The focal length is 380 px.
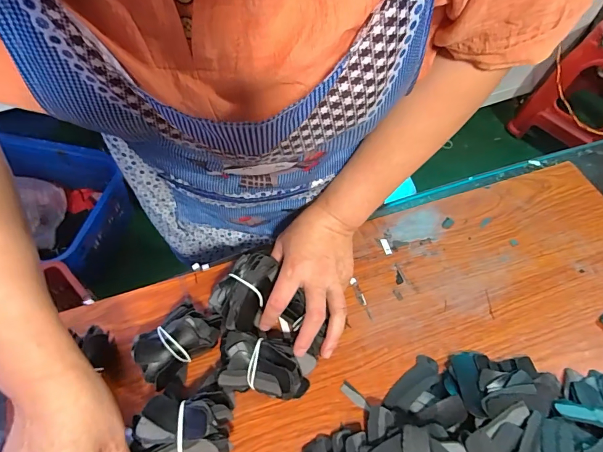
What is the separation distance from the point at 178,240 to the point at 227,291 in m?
0.267

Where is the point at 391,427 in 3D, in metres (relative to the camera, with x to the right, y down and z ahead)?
(0.093, 0.207, 0.389)

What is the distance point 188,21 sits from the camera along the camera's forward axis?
0.198 m

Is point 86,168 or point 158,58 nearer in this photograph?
point 158,58

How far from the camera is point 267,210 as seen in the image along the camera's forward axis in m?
0.475

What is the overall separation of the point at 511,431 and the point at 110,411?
1.229ft

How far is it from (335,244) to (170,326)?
0.665ft

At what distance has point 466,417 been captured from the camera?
390mm

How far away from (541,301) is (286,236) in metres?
0.341

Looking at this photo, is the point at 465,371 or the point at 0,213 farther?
the point at 465,371

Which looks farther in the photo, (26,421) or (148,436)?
(148,436)

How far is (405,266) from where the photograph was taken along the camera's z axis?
0.500 metres

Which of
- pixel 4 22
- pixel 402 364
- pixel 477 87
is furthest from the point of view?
pixel 402 364

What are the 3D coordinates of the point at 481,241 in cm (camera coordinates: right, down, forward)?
(24.6, 2.1, 51.9)

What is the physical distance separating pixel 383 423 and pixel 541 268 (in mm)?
300

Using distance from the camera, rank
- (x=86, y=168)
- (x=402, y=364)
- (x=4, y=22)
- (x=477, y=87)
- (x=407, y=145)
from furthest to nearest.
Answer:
(x=86, y=168)
(x=402, y=364)
(x=407, y=145)
(x=477, y=87)
(x=4, y=22)

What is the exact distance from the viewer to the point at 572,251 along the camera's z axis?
521 mm

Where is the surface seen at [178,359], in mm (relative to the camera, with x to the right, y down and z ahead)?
(-130, 142, 402)

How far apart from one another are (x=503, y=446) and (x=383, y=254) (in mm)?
242

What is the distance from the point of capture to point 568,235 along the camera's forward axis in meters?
0.535

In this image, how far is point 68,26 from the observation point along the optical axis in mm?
186

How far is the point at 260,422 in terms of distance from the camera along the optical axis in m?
0.408

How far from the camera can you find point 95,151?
1309 millimetres
